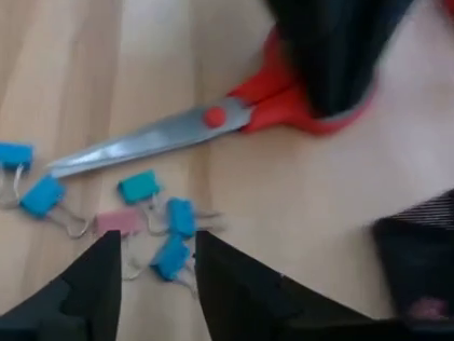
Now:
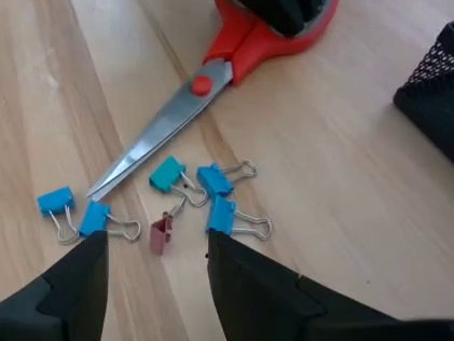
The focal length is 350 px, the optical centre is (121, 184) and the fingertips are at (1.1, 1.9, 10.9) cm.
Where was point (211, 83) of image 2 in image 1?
[224, 120]
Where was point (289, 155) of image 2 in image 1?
[261, 227]
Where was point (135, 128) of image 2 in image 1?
[129, 124]
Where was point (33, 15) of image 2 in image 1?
out of view
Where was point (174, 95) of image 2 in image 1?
[181, 112]
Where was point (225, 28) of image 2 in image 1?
[261, 75]
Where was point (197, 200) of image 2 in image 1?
[156, 228]
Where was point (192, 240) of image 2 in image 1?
[132, 267]
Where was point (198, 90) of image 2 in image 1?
[209, 119]
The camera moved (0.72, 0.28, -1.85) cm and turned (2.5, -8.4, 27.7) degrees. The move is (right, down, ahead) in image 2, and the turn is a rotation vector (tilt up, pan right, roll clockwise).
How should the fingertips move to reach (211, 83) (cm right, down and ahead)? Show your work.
In image 1: (224, 120)
Lens distortion: small
Corrected for the turn = (224, 120) rotated by (-2.5, 8.4, -27.7) degrees = (239, 78)
Disparity in x = 239 - 211 = 28 px
Pixels from centre = 239 - 121 = 118 px
Depth = (focal length * move right - pixels from centre * move ahead) / disparity = (350 * 0.72 - 118 * (-1.85)) / 28 = (252 - (-218.3)) / 28 = 470.3 / 28 = 16.8 cm
Right of the camera = (x - centre x) * depth / focal length = (211 - 121) * 16.8 / 350 = 4.3 cm
Down from the camera = (y - centre y) * depth / focal length = (83 - 184) * 16.8 / 350 = -4.8 cm
From the fingertips = (right, down, depth) - fingertips = (4.3, -4.8, 16.8) - (1.1, 1.9, 10.9) = (3.2, -6.7, 5.9) cm
Between the fingers? no
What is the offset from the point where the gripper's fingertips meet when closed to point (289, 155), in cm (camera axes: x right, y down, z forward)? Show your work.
In image 1: (261, 227)
Lens distortion: small
Corrected for the turn = (261, 227) rotated by (-2.5, 8.4, -27.7) degrees = (331, 157)
Disparity in x = 331 - 289 = 42 px
Pixels from centre = 331 - 121 = 210 px
Depth = (focal length * move right - pixels from centre * move ahead) / disparity = (350 * 0.72 - 210 * (-1.85)) / 42 = (252 - (-388.5)) / 42 = 640.5 / 42 = 15.2 cm
Right of the camera = (x - centre x) * depth / focal length = (289 - 121) * 15.2 / 350 = 7.3 cm
Down from the camera = (y - centre y) * depth / focal length = (155 - 184) * 15.2 / 350 = -1.3 cm
From the fingertips = (right, down, depth) - fingertips = (7.3, -1.3, 15.2) - (1.1, 1.9, 10.9) = (6.2, -3.2, 4.3) cm
Between the fingers? no
